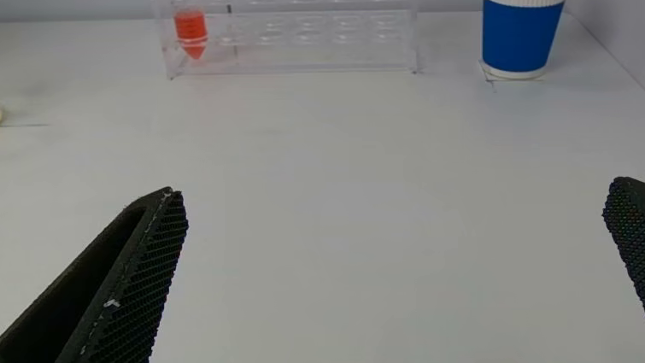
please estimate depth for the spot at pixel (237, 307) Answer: It's about 29.1cm away.
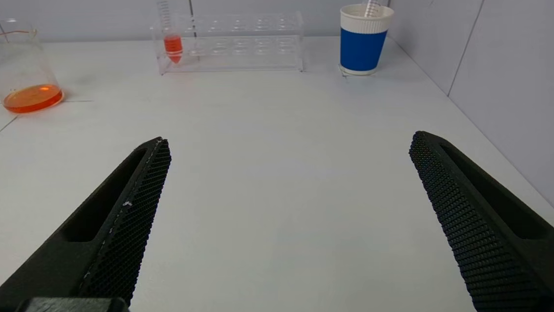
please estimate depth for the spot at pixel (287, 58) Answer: It's about 55.2cm away.
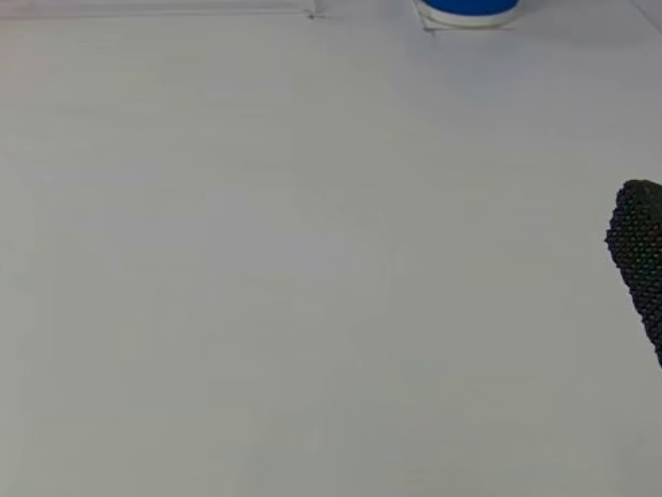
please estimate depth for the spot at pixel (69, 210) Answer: It's about 35.9cm away.
